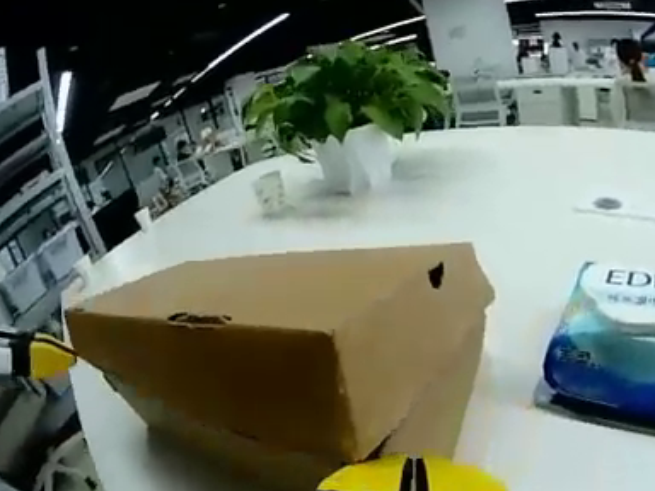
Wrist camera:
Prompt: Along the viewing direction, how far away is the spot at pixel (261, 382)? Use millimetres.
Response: 106 mm.

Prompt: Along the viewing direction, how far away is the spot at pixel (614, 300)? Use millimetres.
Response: 150 mm.

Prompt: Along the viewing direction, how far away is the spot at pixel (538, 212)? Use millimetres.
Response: 407 mm.

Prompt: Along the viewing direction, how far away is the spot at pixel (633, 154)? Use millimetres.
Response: 513 mm.

